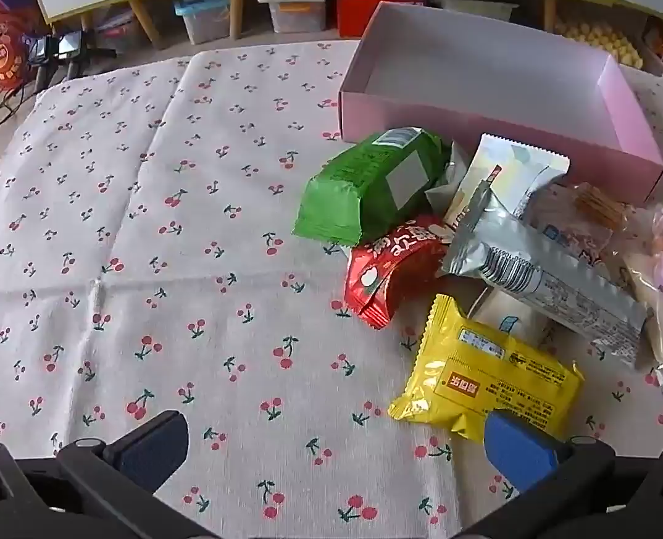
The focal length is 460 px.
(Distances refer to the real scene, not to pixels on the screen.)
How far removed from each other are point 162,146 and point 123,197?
5.9 cm

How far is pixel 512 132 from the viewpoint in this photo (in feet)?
0.94

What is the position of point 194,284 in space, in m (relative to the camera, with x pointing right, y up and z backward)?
(-0.082, -0.009, -0.269)

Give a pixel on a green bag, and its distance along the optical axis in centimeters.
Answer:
[370, 187], 23.7 centimeters

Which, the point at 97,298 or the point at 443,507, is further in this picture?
the point at 97,298

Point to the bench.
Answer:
[123,270]

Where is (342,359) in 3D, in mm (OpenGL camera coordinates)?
(6, -47, -235)

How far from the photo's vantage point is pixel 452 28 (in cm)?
40.1

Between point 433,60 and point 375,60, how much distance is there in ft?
0.20

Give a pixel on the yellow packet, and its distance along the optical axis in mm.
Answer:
(487, 375), 199 mm

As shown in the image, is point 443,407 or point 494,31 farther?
point 494,31

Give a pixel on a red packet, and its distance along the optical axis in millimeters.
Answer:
(391,270), 225 millimeters

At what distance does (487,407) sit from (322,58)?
0.36 meters

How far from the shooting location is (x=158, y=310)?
0.26 meters

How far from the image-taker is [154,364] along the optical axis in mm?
239

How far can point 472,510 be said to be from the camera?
18.5 centimetres

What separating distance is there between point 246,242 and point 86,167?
18.3 cm

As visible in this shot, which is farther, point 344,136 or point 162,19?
point 162,19

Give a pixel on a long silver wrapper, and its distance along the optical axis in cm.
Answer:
(542,276), 20.1 cm

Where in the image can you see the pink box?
(555, 140)

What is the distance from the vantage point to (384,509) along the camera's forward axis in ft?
0.62

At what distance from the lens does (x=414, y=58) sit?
1.342 feet

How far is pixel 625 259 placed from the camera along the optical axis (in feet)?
0.83
